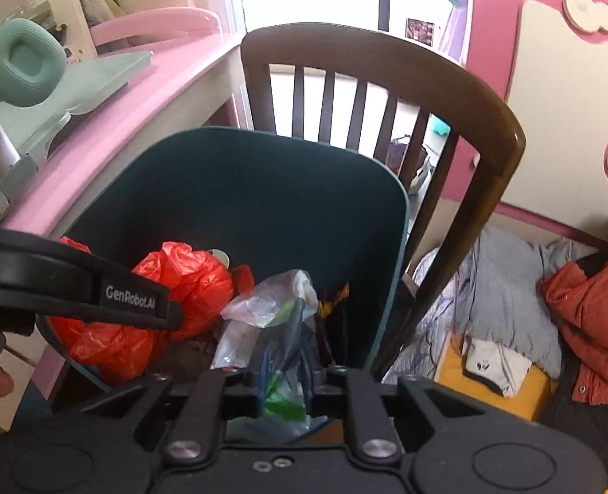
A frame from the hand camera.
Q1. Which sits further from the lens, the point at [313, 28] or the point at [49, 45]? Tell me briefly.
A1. The point at [313, 28] is farther.

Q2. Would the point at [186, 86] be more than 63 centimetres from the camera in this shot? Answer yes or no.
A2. No

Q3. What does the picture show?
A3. A black gripper is held over a dark bin containing red and clear plastic bags, with a wooden chair beside a pink desk in a cluttered room.

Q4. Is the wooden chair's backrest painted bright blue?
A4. No, the wooden chair's backrest is brown.

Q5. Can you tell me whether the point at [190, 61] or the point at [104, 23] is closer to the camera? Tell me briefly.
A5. The nearer one is the point at [190, 61].

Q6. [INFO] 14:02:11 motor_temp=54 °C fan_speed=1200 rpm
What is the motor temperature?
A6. The motor temperature is 54 °C.

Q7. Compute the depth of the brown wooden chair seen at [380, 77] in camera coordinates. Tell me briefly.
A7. The depth is 38.8 centimetres.

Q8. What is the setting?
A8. A cluttered room with pink furniture

